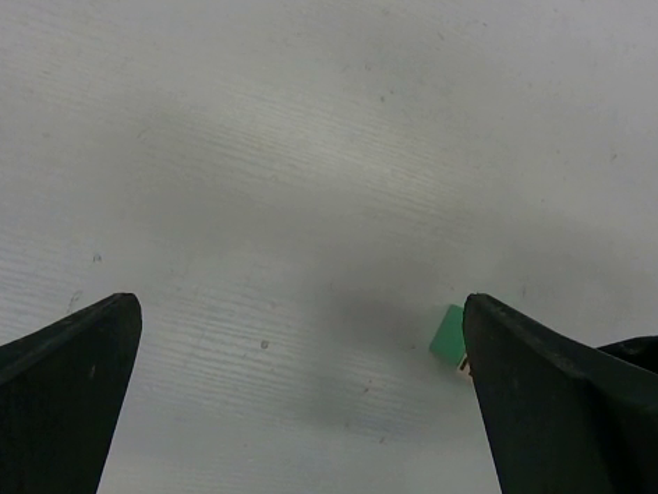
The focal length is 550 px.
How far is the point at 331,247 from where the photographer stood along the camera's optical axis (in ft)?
0.925

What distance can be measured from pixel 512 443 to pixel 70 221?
0.207 metres

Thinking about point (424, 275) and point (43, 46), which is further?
point (424, 275)

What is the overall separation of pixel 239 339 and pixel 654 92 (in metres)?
0.299

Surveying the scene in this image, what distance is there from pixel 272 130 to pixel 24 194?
0.377 feet

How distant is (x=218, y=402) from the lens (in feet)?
0.889

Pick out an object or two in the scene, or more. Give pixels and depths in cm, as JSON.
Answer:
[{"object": "small green block", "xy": [448, 330], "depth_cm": 30.2}]

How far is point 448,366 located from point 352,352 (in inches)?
2.39

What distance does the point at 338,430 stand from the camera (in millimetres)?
294

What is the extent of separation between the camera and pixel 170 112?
0.250 metres

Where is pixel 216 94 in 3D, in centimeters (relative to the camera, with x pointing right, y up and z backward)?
(-5.3, 7.2, -25.6)

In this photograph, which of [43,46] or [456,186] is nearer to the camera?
[43,46]

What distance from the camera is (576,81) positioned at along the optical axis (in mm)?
321

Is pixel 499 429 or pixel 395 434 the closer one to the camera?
pixel 499 429

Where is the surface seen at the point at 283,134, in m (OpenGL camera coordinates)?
(-0.022, 0.055, -0.268)

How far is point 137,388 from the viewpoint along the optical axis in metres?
0.257

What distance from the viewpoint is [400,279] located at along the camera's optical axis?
0.297 meters

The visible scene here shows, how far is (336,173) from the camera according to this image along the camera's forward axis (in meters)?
0.279
